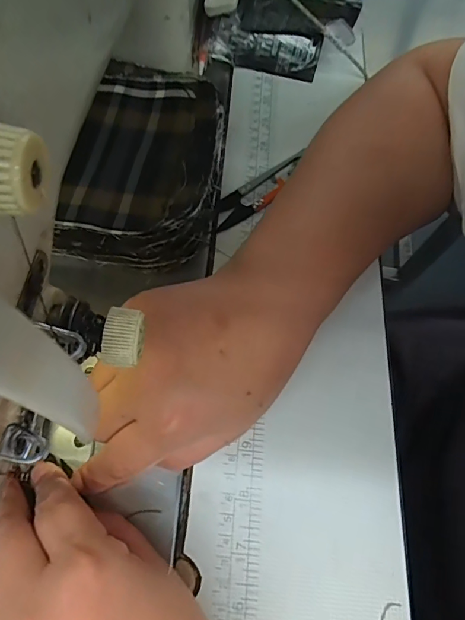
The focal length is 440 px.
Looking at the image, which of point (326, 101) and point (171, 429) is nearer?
point (171, 429)

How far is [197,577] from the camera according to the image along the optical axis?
234mm

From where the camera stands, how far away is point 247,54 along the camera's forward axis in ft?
1.151

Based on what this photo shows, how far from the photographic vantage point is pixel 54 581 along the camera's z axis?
165 mm

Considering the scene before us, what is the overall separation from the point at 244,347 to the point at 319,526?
0.377 feet

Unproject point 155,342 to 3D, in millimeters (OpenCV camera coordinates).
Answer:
(-36, 15, 202)

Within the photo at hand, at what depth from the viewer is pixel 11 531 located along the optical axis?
0.627 ft

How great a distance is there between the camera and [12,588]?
16.9 cm

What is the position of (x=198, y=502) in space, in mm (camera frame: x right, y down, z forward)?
(-19, 105, 246)

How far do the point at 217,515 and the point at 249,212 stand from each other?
19.5 centimetres

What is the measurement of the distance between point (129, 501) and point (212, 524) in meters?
0.047

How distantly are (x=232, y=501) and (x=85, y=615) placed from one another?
3.98 inches

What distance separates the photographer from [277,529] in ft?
0.804

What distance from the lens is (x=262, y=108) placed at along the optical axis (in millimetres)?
346

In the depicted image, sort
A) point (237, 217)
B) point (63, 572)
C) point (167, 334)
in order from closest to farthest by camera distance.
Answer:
point (63, 572), point (167, 334), point (237, 217)

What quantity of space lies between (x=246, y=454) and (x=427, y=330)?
298 millimetres

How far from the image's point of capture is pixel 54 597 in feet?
0.530

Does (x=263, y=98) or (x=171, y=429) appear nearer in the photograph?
(x=171, y=429)

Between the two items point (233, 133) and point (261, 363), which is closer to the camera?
point (261, 363)

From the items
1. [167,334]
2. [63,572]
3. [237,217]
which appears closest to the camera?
[63,572]

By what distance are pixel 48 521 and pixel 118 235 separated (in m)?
0.143

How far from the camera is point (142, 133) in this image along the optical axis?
270mm

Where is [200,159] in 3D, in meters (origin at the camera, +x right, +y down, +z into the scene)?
(-0.020, -0.091, 0.259)
